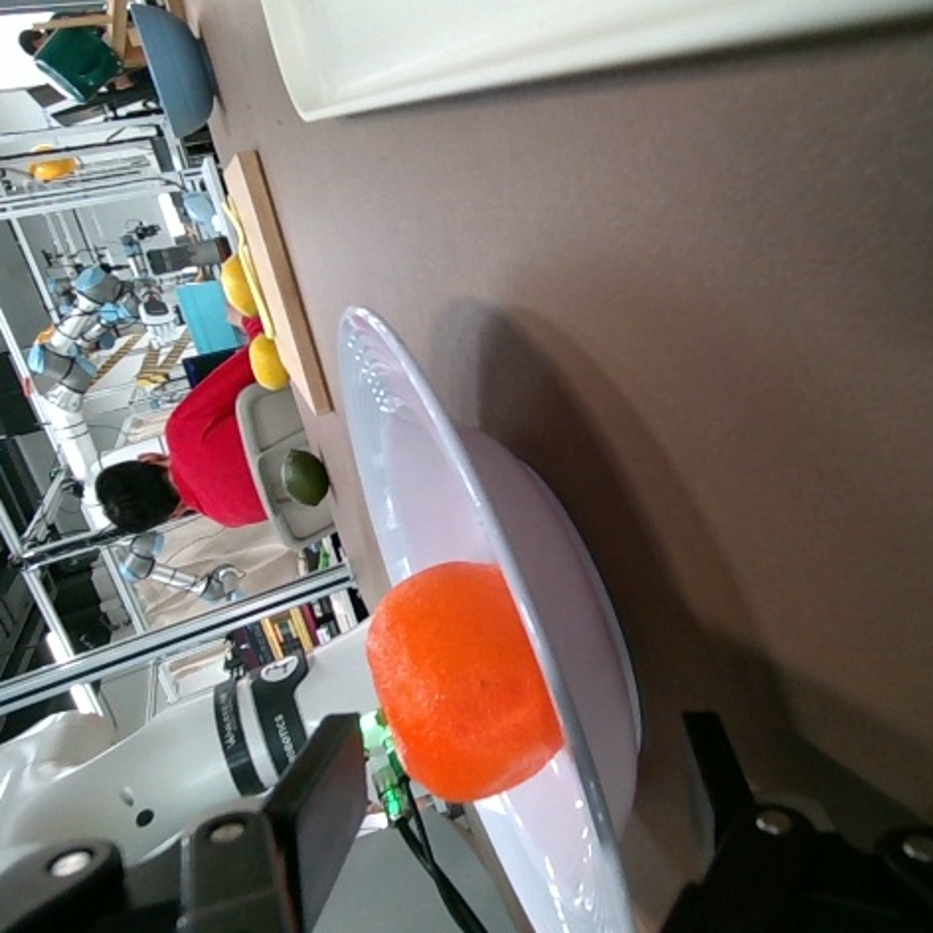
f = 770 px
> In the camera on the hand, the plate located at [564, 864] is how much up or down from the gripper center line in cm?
Move 7.6 cm down.
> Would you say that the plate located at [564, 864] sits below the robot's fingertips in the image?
Yes.
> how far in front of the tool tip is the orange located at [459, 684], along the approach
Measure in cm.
Close to 4.0 cm.
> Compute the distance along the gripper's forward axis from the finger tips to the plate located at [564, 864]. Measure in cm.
6.8 cm ahead.
